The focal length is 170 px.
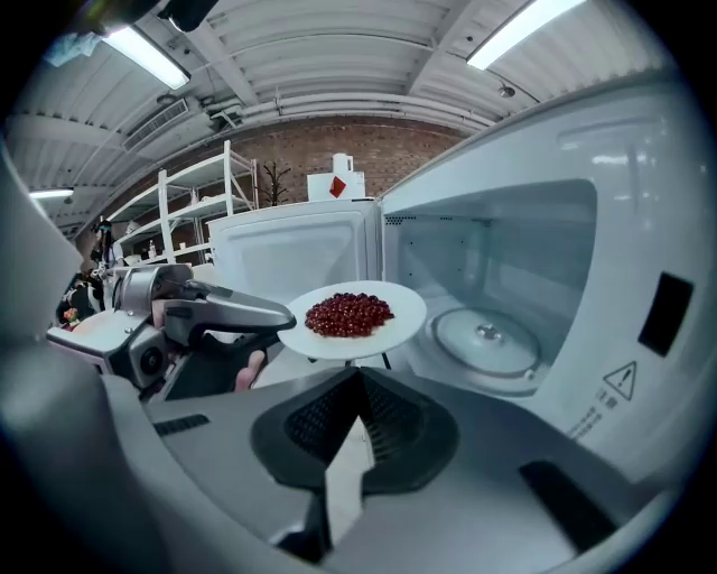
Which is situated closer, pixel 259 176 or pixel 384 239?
pixel 384 239

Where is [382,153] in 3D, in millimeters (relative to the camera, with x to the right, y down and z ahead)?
(283, -1489, 1630)

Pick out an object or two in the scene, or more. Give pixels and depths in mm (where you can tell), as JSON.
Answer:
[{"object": "plate", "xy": [392, 326], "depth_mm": 135}, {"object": "turntable", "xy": [487, 338]}, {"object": "beans", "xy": [350, 313], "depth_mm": 149}]

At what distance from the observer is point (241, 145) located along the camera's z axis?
144.0 centimetres

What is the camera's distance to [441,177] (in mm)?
95

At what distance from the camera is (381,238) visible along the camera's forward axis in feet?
0.902

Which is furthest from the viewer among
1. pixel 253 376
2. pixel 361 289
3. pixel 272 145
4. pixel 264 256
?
pixel 272 145

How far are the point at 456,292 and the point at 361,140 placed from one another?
2066mm

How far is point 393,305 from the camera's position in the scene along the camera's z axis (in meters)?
0.167

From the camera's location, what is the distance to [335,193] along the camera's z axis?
1.271 m

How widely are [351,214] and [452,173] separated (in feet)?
0.616

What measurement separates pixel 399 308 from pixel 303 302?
108 millimetres

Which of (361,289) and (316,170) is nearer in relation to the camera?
(361,289)

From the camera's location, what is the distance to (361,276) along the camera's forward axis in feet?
0.968

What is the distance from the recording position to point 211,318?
97 millimetres

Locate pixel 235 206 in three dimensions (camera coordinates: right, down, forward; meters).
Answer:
(-1.350, -0.848, 1.529)

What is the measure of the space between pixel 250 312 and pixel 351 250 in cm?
19.6

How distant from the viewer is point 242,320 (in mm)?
111
